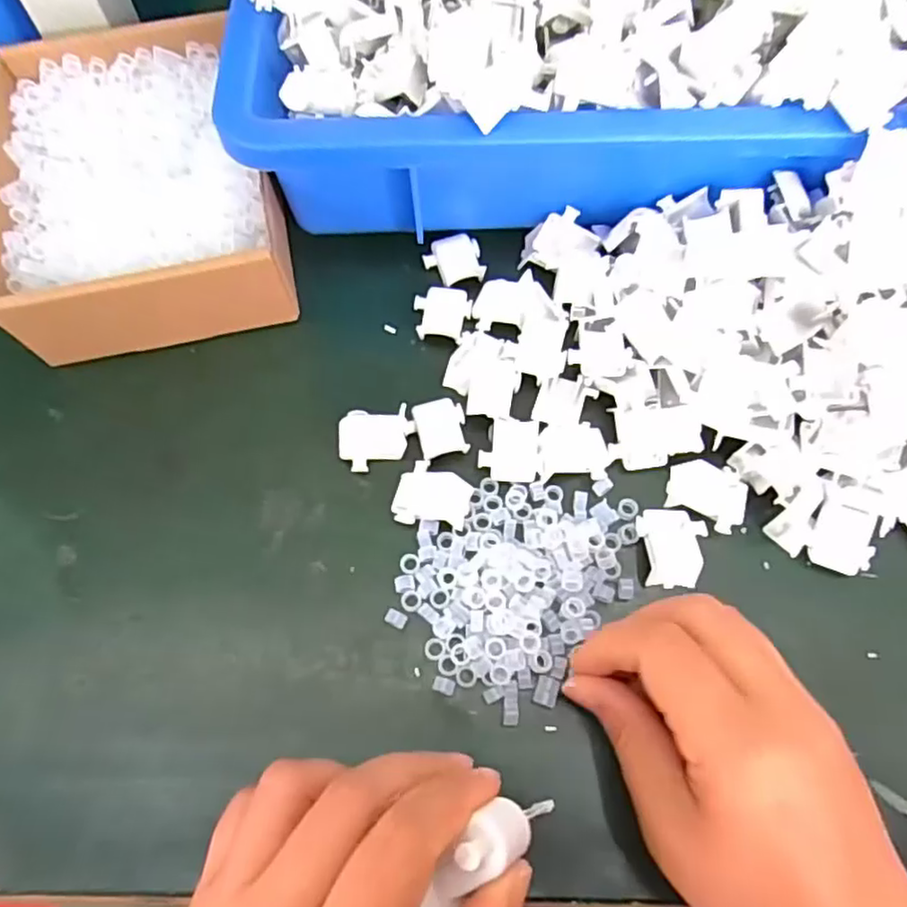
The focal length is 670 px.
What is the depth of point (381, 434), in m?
0.305
